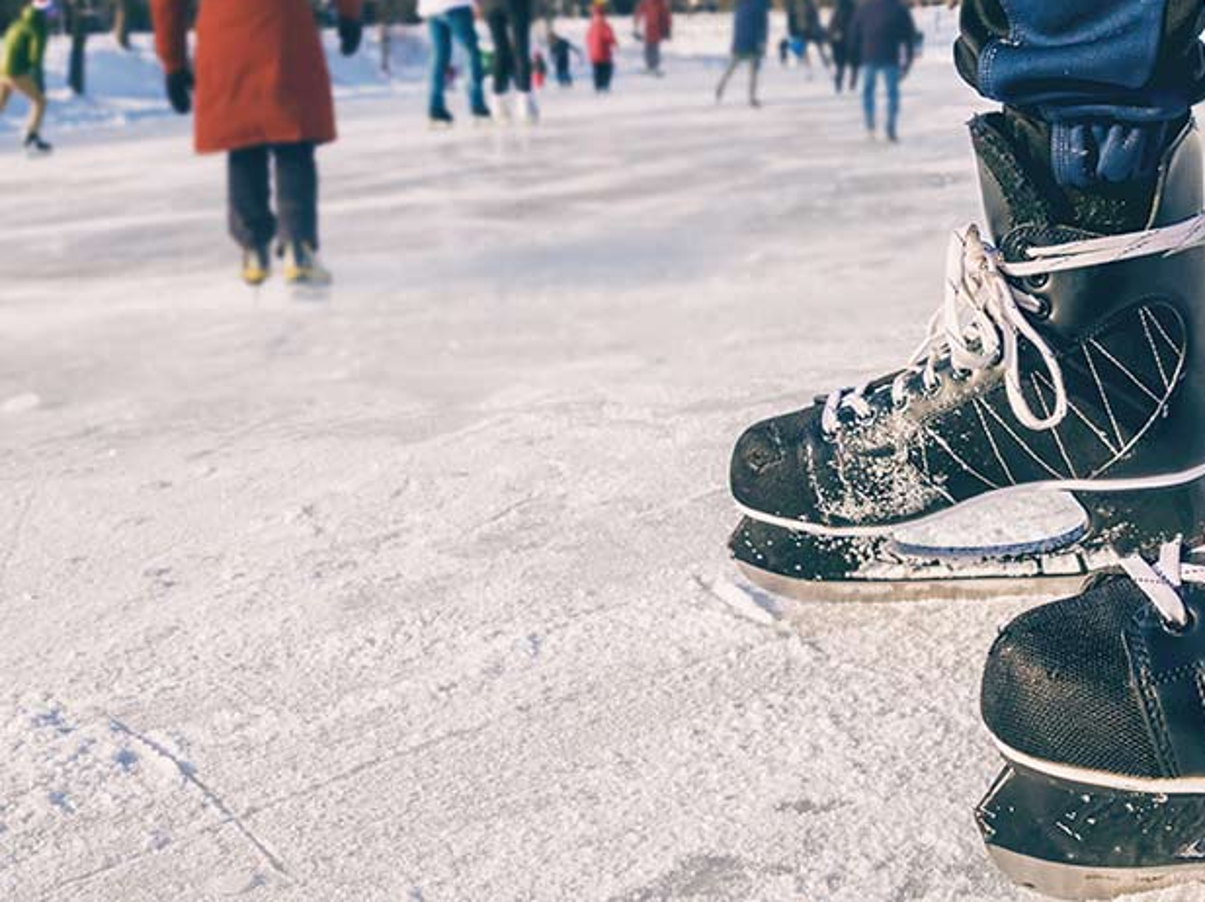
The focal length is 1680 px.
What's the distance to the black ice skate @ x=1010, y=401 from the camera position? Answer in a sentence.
The camera is separated from the black ice skate @ x=1010, y=401 by 88 cm.
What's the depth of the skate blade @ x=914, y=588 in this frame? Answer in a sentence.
The camera sees the skate blade @ x=914, y=588 at a depth of 91 cm.
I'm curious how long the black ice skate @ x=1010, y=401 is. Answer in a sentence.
At its longest, the black ice skate @ x=1010, y=401 measures roughly 29 cm.
